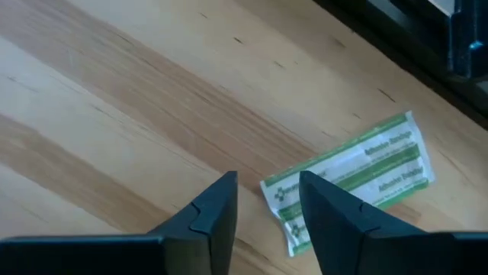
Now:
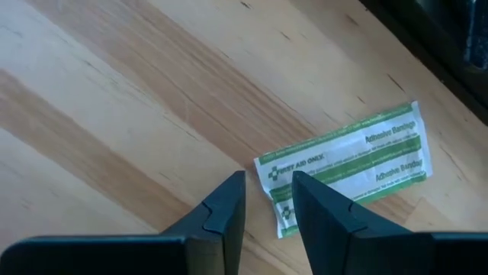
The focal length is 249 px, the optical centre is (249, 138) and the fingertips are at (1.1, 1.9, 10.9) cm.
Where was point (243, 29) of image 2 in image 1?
[239, 63]
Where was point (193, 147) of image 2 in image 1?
[201, 177]
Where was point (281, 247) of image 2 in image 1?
[294, 265]
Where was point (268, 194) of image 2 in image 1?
[276, 214]
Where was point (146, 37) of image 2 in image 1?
[148, 79]
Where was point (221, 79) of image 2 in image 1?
[222, 111]
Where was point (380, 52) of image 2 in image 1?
[369, 69]
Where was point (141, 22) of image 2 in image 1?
[143, 67]
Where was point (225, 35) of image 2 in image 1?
[222, 70]
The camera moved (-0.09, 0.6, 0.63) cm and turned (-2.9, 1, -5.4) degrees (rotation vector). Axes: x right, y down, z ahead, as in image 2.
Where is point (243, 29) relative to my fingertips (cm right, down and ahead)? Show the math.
Same point in image 1: (239, 63)
Lens distortion: small
With the camera's turn undone = (239, 63) rotated by (2.9, -1, 5.4) degrees = (242, 48)
Disparity in y = 48 - 29 = 19 px
Pixels from centre = 48 - 138 = -90 px
Depth = (focal length * move down - pixels from centre * move ahead) / disparity = (249 * 0.6 - (-90) * 0.63) / 19 = (149.4 - (-56.7)) / 19 = 206.1 / 19 = 10.8 cm
Right of the camera = (x - centre x) * depth / focal length = (243 - 249) * 10.8 / 249 = -0.3 cm
Down from the camera = (y - centre y) * depth / focal length = (29 - 138) * 10.8 / 249 = -4.7 cm
From the fingertips = (right, down, depth) - fingertips = (-0.3, -4.7, 10.8) - (1.1, 1.9, 10.9) = (-1.4, -6.6, -0.1) cm
Would closing now pinch that exact spot? no
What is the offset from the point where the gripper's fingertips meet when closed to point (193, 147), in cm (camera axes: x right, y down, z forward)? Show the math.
Same point in image 1: (201, 177)
Lens distortion: small
With the camera's turn undone = (201, 177) rotated by (2.9, -1, 5.4) degrees = (194, 159)
Disparity in y = 159 - 147 = 12 px
Pixels from centre = 159 - 138 = 21 px
Depth = (focal length * move down - pixels from centre * move ahead) / disparity = (249 * 0.6 - 21 * 0.63) / 12 = (149.4 - 13.23) / 12 = 136.17 / 12 = 11.3 cm
Right of the camera = (x - centre x) * depth / focal length = (193 - 249) * 11.3 / 249 = -2.5 cm
Down from the camera = (y - centre y) * depth / focal length = (147 - 138) * 11.3 / 249 = 0.4 cm
From the fingertips = (right, down, depth) - fingertips = (-2.5, 0.4, 11.3) - (1.1, 1.9, 10.9) = (-3.6, -1.5, 0.4) cm
Would closing now pinch that exact spot? maybe
